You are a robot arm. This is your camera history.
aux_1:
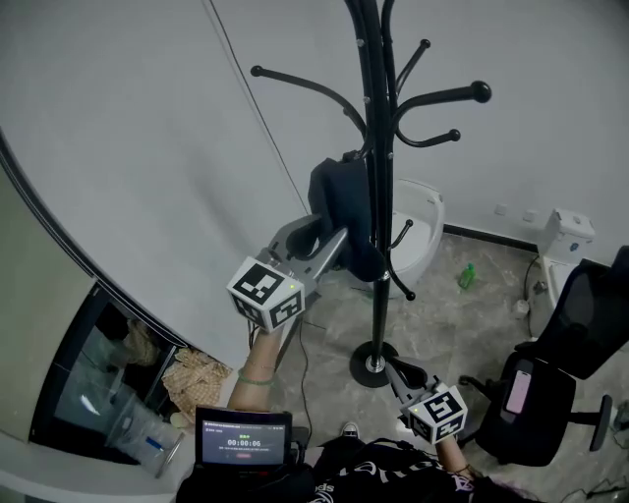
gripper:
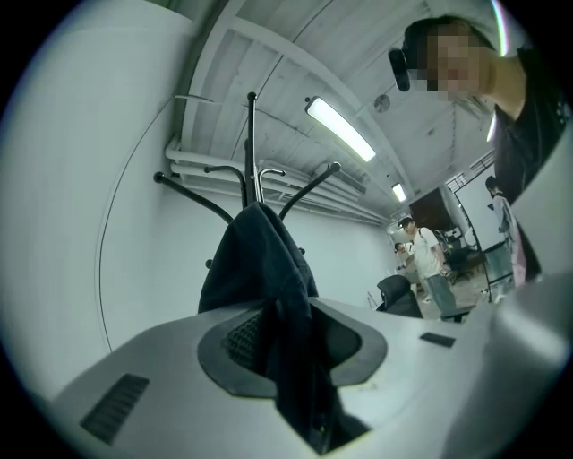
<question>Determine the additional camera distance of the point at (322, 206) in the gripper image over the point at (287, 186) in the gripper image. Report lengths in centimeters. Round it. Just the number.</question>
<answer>77</answer>
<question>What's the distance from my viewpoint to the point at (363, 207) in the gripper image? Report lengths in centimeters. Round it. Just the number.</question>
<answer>319</answer>
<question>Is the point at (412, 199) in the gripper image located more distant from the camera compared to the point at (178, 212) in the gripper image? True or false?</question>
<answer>True.</answer>
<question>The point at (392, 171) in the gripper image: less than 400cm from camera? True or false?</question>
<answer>True.</answer>
